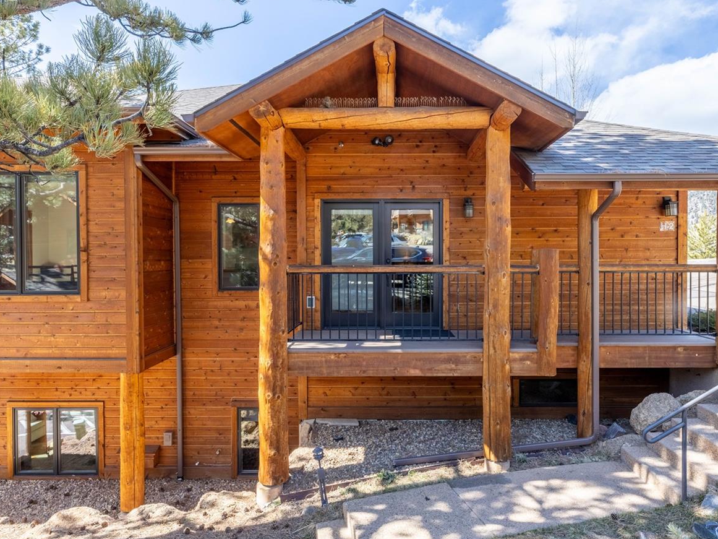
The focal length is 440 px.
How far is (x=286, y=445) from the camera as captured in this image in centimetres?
493

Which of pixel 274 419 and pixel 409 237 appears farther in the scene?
pixel 409 237

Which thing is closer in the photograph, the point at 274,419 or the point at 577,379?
the point at 274,419

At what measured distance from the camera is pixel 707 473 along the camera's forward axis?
11.9 feet

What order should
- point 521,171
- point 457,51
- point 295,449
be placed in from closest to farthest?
point 457,51, point 521,171, point 295,449

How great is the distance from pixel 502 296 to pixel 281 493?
10.5 ft

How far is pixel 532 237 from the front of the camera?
268 inches

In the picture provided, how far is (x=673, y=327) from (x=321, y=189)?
5642 millimetres

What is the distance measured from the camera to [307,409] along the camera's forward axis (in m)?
7.05

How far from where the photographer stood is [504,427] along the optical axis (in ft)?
15.6

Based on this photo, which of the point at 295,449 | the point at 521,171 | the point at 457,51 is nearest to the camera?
the point at 457,51

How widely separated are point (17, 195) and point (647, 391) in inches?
380

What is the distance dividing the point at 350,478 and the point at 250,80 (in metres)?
4.50

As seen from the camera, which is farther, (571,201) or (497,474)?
(571,201)

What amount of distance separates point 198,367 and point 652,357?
21.8ft

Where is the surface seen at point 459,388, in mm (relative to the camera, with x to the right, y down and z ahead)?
(1622, 1903, 6976)

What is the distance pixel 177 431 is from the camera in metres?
7.30

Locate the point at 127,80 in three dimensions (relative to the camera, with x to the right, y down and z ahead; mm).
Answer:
(-1954, -1601, 3898)

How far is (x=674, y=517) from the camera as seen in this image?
3.35 metres

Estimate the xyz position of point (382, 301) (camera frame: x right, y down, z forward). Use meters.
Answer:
(0.37, 0.47, 6.57)

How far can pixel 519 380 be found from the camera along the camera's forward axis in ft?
22.7

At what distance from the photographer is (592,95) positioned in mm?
14800

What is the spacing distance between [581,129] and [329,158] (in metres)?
4.51
